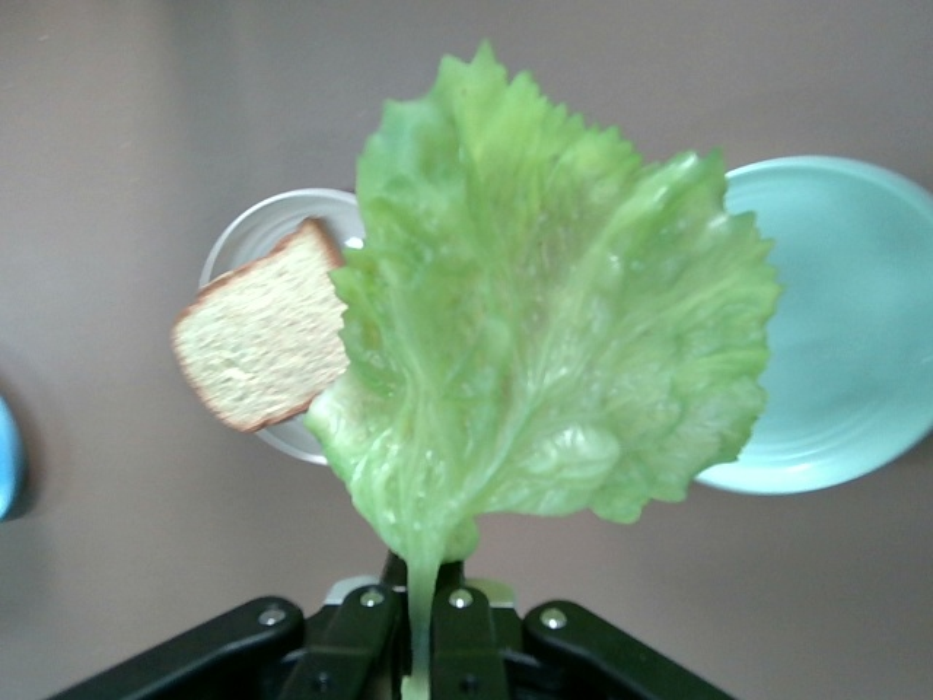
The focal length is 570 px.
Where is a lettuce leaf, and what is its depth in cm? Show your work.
Pixel: (538, 321)
Edges: (412, 102), (635, 520)
Size in the image = sqrt((635 - 412)^2 + (520 - 102)^2) = 474 px
Physical size: about 11.0 cm
Depth = focal length * physical size / size in the image = 570 * 11.0 / 474 = 13.2 cm
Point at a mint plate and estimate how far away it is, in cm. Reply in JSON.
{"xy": [862, 336], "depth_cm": 32.9}
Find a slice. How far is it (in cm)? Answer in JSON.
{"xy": [263, 341], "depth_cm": 38.1}
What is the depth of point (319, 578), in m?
0.490
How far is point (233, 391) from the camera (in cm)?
39.5
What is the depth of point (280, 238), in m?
0.384
